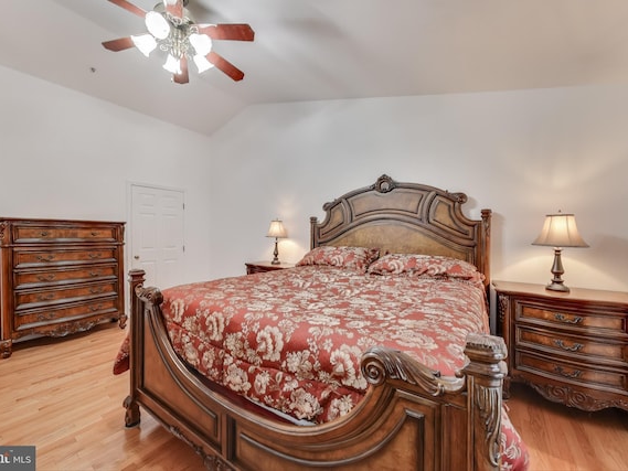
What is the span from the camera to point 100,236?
3.46 meters

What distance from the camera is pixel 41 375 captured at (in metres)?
2.51

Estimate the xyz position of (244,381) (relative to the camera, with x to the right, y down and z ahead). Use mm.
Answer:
(-309, 645, 1345)

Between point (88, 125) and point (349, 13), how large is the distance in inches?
132

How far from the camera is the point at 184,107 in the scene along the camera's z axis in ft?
14.1

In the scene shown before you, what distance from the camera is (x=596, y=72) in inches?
96.2

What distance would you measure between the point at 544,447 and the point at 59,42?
16.9ft

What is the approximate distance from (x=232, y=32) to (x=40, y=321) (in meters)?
3.25

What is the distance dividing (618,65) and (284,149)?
3.33 m

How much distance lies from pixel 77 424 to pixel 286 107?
3917 millimetres

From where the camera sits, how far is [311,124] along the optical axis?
13.1ft

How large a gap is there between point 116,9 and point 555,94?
3.95m

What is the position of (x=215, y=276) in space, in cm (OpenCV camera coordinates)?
(-162, 67, 501)

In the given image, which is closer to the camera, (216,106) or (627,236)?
(627,236)

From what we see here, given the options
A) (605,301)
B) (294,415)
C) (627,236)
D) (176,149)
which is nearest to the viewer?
(294,415)

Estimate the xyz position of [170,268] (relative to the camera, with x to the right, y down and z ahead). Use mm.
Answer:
(-2197, 506, 4634)

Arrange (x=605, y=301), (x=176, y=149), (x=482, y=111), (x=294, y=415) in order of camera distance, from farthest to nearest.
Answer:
(x=176, y=149), (x=482, y=111), (x=605, y=301), (x=294, y=415)

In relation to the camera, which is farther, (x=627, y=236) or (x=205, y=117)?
(x=205, y=117)

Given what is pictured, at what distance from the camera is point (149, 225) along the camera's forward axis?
437 cm

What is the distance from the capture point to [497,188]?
2.95 metres

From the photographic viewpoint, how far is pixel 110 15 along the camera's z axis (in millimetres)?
2748

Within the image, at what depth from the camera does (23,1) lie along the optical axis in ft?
8.49
